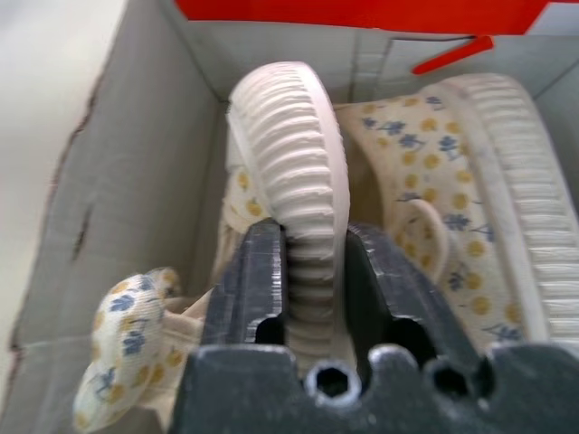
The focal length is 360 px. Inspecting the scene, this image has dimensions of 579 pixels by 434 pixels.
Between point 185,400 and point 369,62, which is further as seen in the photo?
point 369,62

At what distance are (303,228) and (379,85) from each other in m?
0.113

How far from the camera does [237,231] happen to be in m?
0.117

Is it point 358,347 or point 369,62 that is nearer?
point 358,347

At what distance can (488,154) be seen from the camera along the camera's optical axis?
0.115 metres

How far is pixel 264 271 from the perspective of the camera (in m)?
0.068

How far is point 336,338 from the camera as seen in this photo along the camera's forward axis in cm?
9.0

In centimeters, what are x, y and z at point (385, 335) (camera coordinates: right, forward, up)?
(1.7, 6.2, -2.1)

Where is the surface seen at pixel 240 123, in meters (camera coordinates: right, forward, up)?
(-0.013, 0.103, 0.027)

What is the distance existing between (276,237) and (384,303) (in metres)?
0.029

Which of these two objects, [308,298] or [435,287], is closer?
[435,287]

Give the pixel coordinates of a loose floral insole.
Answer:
(136, 348)

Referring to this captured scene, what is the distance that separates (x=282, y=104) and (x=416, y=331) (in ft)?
0.208

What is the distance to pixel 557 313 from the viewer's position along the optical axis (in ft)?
0.313

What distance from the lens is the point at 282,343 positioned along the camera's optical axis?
0.062m

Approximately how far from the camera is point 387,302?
63mm

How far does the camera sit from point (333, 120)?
0.090 m
